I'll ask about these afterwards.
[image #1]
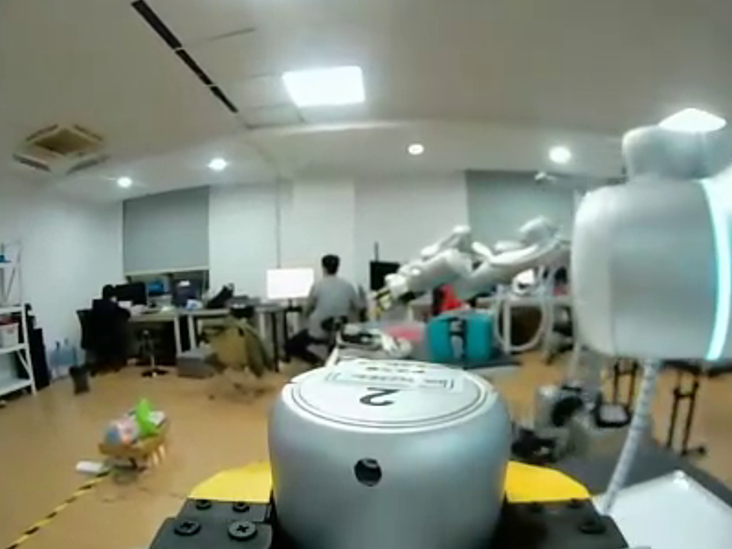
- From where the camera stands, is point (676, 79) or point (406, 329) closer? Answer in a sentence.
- The nearer one is point (406, 329).
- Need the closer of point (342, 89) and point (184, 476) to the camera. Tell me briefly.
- Point (184, 476), by the look of it.
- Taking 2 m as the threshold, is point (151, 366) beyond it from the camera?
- Yes.
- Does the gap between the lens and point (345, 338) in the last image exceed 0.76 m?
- Yes.
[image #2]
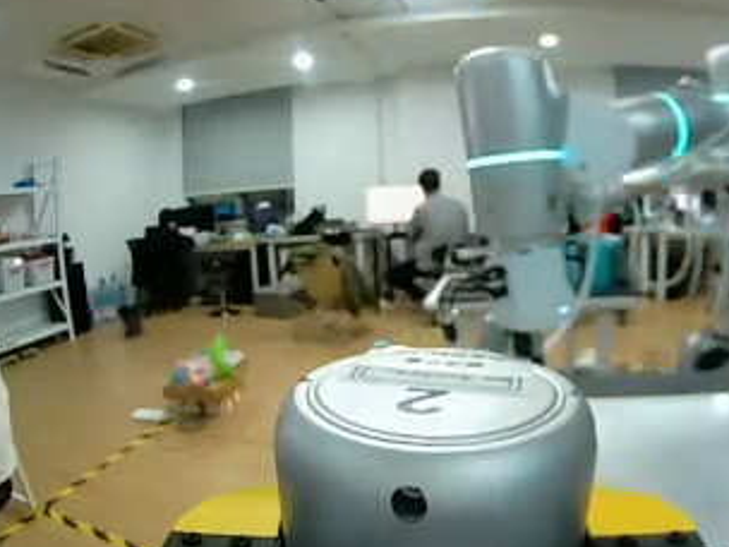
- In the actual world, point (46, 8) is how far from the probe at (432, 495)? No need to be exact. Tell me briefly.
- Roughly 3.9 m.
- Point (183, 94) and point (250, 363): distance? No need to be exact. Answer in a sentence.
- That's roughly 3.4 m.
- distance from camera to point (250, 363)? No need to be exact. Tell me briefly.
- Close to 3.5 m.
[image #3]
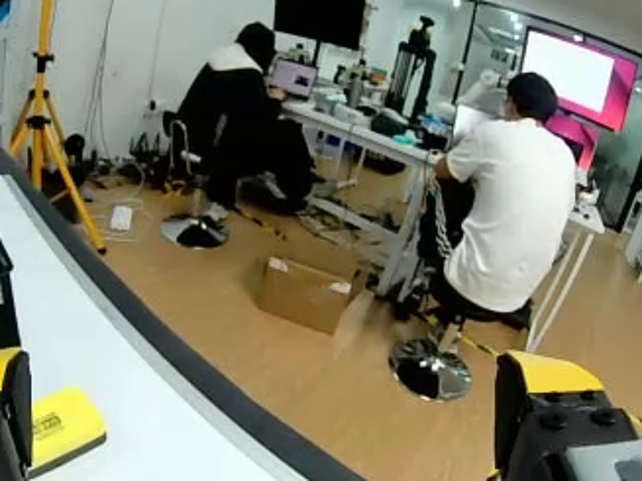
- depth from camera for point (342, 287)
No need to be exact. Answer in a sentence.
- Its depth is about 1.6 m.
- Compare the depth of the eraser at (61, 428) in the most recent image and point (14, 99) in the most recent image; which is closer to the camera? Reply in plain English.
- The eraser at (61, 428) in the most recent image, by the look of it.
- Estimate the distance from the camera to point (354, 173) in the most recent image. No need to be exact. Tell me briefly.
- Roughly 3.4 m from the viewpoint.
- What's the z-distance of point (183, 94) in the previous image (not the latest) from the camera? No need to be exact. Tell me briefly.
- Somewhere near 5.3 m.
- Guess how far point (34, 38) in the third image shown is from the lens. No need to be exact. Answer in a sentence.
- The depth is 1.8 m.
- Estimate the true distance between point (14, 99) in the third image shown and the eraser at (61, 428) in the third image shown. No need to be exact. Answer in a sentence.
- I'd say 2.4 m.
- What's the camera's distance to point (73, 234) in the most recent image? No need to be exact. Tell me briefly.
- 0.5 m, roughly.
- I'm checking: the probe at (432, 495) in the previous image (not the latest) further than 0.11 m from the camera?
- No.
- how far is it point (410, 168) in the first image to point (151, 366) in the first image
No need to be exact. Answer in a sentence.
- They're about 4.2 m apart.
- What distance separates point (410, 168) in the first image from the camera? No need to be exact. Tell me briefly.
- 4.8 m, roughly.
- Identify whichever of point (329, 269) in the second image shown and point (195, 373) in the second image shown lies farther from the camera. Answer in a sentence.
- It's point (329, 269) in the second image shown.
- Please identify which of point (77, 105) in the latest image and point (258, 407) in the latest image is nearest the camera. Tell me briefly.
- Point (258, 407) in the latest image, it seems.
